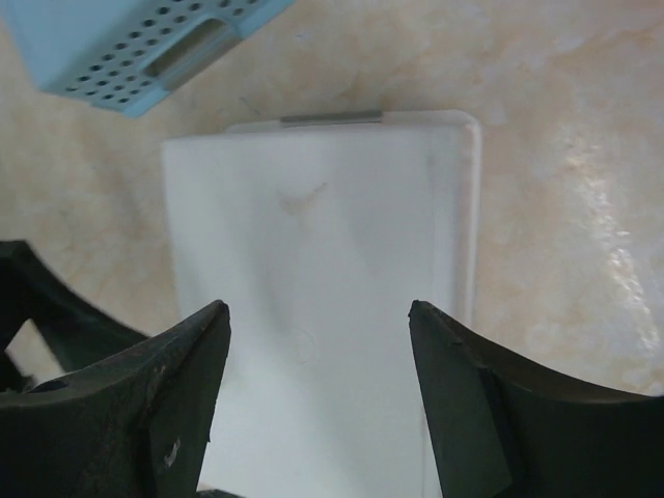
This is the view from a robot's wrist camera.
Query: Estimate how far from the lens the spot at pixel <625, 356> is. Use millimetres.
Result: 268 millimetres
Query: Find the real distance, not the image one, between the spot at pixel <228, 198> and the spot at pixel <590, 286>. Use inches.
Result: 9.6 inches
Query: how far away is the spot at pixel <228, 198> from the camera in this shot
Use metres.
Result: 0.256 metres
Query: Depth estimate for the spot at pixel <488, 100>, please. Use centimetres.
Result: 26.6 centimetres
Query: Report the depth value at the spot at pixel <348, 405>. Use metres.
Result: 0.256 metres
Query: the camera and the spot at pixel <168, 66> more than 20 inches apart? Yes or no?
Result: no
